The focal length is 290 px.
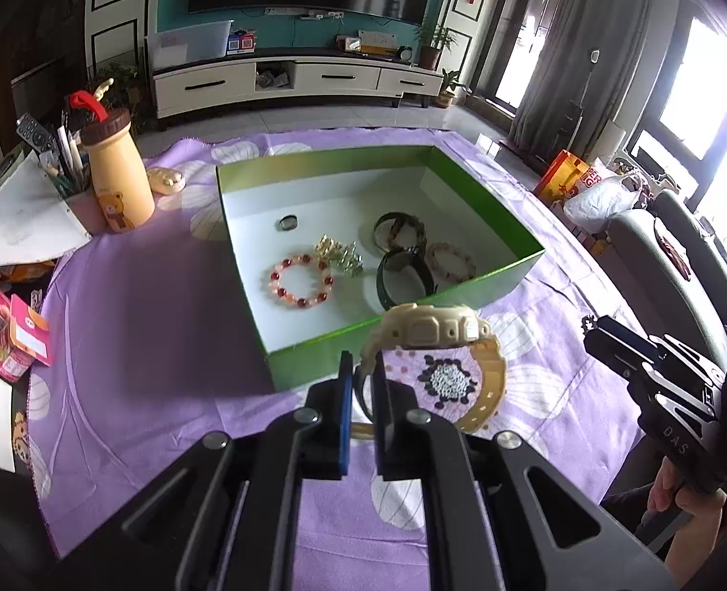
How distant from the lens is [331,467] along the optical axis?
0.068 metres

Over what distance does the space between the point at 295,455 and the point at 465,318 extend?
0.250 ft

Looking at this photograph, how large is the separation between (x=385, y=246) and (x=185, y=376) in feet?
0.771

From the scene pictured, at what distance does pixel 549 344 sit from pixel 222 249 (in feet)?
1.209

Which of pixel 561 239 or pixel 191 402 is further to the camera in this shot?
pixel 561 239

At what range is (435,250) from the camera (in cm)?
32.5

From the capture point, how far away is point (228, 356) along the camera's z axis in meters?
0.212

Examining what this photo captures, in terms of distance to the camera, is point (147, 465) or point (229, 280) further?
point (229, 280)

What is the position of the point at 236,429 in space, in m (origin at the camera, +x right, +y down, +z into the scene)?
(-0.090, 0.097, 0.181)

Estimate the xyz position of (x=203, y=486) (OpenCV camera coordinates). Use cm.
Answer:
(-3.7, 4.5, 5.0)

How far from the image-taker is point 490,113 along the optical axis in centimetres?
223.3

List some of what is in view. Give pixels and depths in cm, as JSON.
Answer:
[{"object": "cream watch", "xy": [436, 345], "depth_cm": 10.5}, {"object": "green box", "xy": [328, 352], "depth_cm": 18.0}]

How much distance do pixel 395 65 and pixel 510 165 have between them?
1.064m

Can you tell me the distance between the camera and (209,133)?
1249 mm

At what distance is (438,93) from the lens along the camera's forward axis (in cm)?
204.7

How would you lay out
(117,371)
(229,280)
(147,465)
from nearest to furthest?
(147,465) < (117,371) < (229,280)

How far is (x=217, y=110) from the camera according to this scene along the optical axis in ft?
4.437

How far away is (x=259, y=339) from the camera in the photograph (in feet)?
0.500
